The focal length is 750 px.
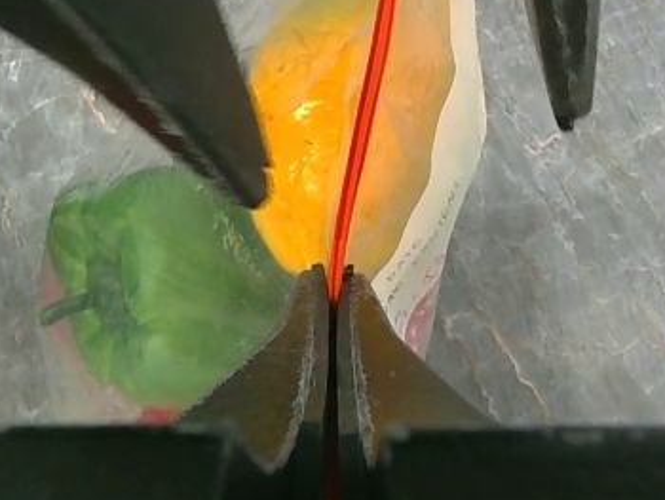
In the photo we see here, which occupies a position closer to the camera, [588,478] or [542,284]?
[588,478]

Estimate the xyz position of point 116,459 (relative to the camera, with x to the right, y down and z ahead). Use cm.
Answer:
(-1.0, 0.9, 3.4)

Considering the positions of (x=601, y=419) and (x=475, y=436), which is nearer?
(x=475, y=436)

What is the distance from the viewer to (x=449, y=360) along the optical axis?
1.215 ft

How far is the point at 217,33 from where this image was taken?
11.0 cm

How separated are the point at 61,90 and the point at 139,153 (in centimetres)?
5.6

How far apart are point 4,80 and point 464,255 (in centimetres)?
25.8

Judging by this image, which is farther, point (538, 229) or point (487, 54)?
point (487, 54)

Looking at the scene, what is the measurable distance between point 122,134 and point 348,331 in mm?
304

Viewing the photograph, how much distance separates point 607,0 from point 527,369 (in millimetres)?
240

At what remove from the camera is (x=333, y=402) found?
9.0 cm

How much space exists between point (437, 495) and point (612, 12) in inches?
18.71

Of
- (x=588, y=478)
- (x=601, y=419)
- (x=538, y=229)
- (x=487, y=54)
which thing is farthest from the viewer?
(x=487, y=54)

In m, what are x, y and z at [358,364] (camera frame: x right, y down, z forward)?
(0.003, 0.015, 0.098)

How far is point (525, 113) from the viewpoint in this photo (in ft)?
1.37

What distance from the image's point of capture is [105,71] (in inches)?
3.54

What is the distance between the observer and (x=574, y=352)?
0.38 meters

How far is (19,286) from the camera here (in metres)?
0.35

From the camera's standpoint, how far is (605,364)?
1.245 feet

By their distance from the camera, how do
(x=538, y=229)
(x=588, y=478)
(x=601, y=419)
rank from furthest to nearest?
(x=538, y=229), (x=601, y=419), (x=588, y=478)

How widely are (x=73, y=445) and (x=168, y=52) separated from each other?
0.231 feet

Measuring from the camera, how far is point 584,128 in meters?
0.42

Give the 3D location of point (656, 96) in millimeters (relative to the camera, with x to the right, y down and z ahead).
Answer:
(194, -92, 433)
